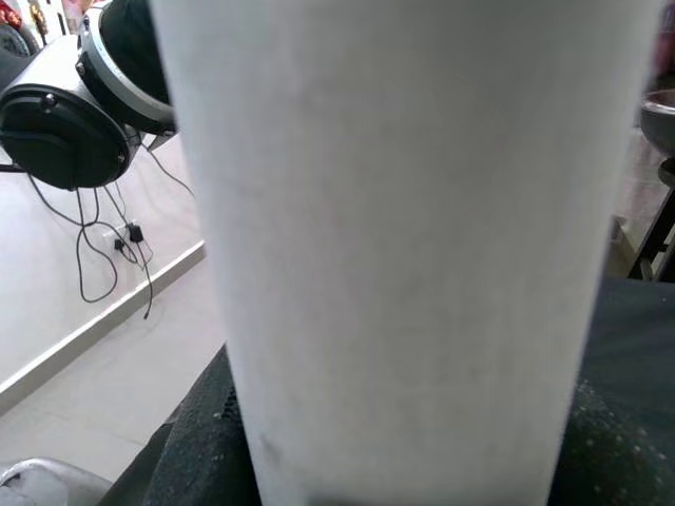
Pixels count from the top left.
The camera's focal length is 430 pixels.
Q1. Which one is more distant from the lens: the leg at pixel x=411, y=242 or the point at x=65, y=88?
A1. the point at x=65, y=88

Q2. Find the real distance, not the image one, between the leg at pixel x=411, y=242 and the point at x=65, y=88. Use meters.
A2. 0.284 meters

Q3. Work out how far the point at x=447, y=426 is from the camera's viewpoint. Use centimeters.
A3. 5.6 centimeters

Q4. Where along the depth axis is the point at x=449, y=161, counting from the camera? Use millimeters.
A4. 43 millimeters

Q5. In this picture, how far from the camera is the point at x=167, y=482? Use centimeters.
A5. 5.9 centimeters

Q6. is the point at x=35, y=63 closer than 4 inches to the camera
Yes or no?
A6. no

